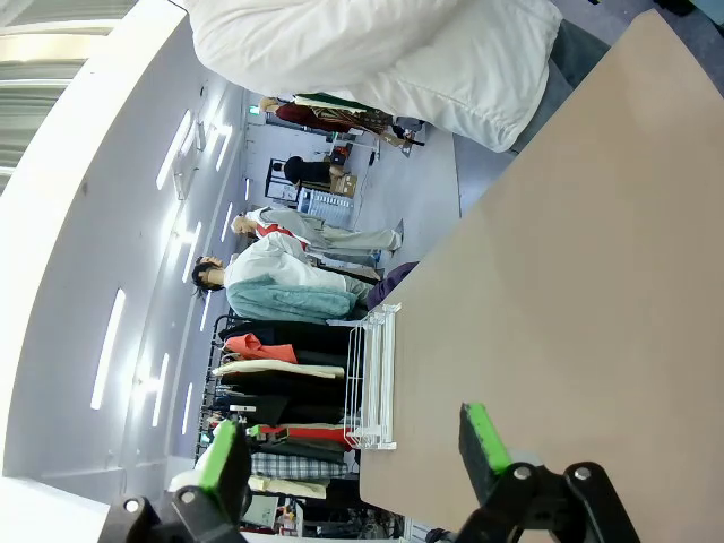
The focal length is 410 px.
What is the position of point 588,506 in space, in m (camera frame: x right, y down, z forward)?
(0.055, 0.052, 0.076)

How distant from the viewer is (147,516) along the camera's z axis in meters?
0.08

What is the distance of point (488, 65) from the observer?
1.858 ft

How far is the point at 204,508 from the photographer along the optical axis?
0.279 ft

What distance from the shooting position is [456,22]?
0.53m

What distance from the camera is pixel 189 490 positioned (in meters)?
0.09

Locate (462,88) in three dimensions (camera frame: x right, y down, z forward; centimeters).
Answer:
(16.8, -30.9, 59.0)

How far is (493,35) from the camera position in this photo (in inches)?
21.42

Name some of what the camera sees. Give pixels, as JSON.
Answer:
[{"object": "dispenser", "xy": [372, 379]}, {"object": "table", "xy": [587, 294]}]

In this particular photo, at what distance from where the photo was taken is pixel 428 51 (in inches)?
21.82

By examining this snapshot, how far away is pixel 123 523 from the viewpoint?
75mm

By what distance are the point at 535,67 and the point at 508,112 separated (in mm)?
92
